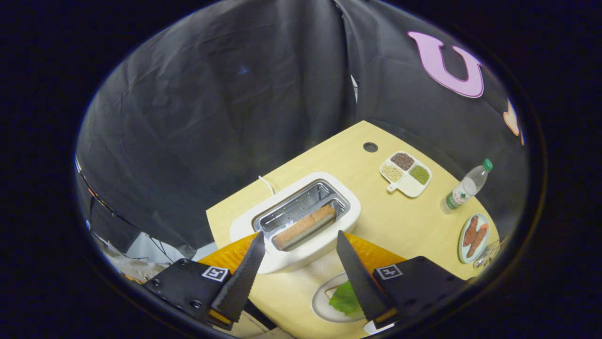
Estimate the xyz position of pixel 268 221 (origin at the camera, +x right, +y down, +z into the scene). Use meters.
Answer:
(-0.057, 0.083, 0.227)

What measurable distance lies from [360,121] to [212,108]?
0.695 metres

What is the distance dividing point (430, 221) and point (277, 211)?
40.4cm

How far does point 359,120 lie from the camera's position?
724 mm

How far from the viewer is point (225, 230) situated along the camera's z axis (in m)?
0.382

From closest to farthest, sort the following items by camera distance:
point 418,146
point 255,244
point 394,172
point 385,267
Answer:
point 385,267, point 255,244, point 394,172, point 418,146

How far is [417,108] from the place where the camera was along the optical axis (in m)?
0.430

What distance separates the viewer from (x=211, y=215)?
425mm

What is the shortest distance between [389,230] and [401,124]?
1.726 ft

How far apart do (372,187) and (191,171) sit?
751 millimetres

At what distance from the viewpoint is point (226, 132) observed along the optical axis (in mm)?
573

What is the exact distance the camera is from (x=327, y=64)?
502mm

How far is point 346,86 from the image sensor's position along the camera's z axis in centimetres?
61.7

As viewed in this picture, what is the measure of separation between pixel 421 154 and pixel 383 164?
205 millimetres

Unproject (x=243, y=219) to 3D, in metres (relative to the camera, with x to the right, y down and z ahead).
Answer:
(-0.099, 0.082, 0.227)

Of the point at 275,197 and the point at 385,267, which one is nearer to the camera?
the point at 385,267

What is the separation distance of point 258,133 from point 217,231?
19.70 inches

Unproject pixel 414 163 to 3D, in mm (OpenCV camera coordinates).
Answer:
(369, -48, 423)

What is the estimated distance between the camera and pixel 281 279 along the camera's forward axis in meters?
0.275

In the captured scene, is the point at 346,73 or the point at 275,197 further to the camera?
the point at 346,73

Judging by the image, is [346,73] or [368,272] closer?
[368,272]

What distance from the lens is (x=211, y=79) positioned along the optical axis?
15.04 inches

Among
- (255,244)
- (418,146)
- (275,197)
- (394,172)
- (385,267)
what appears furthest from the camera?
(418,146)
